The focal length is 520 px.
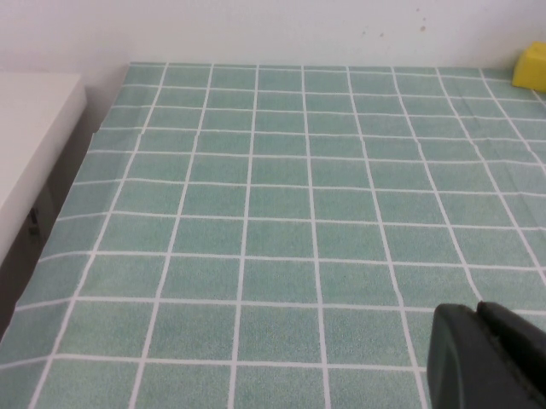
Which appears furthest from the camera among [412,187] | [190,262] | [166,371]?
[412,187]

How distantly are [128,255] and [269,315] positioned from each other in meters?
0.111

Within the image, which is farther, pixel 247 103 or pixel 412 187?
pixel 247 103

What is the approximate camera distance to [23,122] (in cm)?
48.1

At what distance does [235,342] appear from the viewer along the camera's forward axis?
1.043ft

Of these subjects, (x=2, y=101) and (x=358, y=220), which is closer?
(x=358, y=220)

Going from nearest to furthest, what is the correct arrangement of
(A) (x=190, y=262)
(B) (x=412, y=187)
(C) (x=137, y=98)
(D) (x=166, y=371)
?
(D) (x=166, y=371) → (A) (x=190, y=262) → (B) (x=412, y=187) → (C) (x=137, y=98)

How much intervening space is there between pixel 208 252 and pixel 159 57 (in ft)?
1.009

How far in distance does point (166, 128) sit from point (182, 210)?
0.122 m

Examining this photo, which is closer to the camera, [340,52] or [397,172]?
[397,172]

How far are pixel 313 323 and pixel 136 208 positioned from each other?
0.168m

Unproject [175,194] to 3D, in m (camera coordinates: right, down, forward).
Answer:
(-0.081, -0.012, 0.420)

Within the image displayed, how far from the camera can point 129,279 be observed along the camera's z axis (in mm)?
350

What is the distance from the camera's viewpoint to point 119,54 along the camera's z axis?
1.913 feet

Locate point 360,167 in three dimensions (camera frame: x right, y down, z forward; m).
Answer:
(0.076, -0.038, 0.463)

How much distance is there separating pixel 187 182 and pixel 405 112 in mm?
248

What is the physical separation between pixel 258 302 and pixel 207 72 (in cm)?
33.2

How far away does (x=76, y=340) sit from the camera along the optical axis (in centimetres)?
31.2

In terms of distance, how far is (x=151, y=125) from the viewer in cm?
49.7

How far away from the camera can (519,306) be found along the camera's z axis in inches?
13.95

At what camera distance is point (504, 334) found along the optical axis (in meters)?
0.097

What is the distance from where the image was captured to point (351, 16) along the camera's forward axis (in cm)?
57.2

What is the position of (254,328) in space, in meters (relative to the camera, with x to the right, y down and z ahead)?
(-0.013, 0.075, 0.326)
